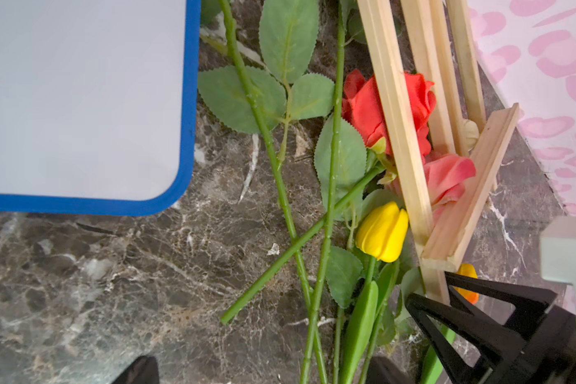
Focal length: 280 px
Input: Is the yellow tulip at pixel column 384, row 225 most distant from the left or right edge of the photo?
Output: Left.
Input: Is the blue-framed whiteboard at pixel column 34, row 66 closest to the left or right edge of the photo?
Output: Left.
Input: If the camera pans steadily, which direction, left or right, keeps the yellow tulip at pixel column 384, row 225 in view the longest?
Output: Right.
